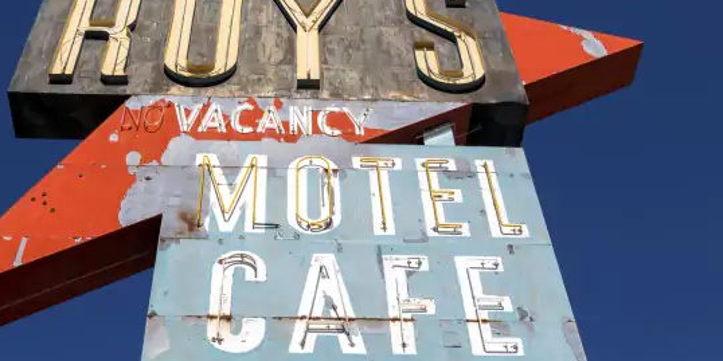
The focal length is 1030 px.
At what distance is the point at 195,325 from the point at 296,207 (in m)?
2.53

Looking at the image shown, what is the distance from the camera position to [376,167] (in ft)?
47.8

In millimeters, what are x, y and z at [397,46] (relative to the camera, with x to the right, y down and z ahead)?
(606, -2288, 17509)

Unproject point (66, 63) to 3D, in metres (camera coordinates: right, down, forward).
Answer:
(-4.68, -1.85, 16.08)

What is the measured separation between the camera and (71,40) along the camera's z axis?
16.7 metres

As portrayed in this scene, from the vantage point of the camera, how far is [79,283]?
13611 millimetres

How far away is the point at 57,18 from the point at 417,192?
24.6ft

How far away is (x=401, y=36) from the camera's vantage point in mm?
17775

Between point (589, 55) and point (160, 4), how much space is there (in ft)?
24.9

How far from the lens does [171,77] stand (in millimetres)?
16184

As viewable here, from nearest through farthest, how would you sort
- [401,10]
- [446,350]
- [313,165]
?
[446,350] → [313,165] → [401,10]

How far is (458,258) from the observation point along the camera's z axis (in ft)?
43.2

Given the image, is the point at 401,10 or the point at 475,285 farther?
the point at 401,10

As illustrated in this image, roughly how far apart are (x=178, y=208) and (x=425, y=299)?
355 cm

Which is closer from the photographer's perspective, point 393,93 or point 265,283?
point 265,283

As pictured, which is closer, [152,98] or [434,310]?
[434,310]

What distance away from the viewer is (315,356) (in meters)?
11.6

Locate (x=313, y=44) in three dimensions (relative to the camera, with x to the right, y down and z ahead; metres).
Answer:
(-0.80, -2.27, 17.11)

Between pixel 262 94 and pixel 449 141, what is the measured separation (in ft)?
9.85

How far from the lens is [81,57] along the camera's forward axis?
16.5m

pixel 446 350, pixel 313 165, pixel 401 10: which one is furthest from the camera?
pixel 401 10

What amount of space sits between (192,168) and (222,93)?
6.89ft

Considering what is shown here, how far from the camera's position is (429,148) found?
15.0 meters
